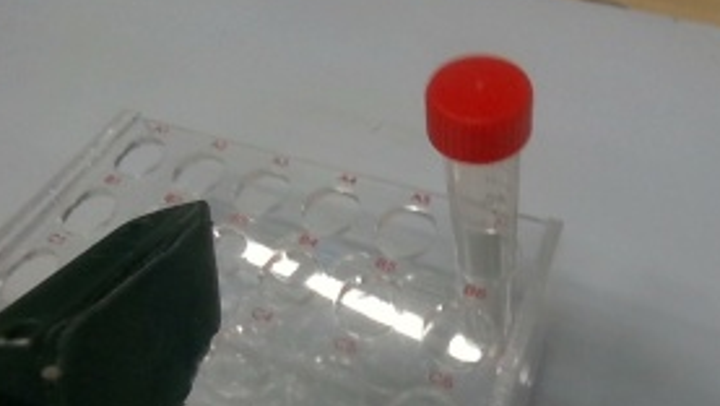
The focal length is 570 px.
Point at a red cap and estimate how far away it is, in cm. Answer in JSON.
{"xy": [476, 89], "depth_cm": 10.7}
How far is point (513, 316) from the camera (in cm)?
13.8
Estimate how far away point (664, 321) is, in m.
0.208
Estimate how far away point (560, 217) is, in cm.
24.2
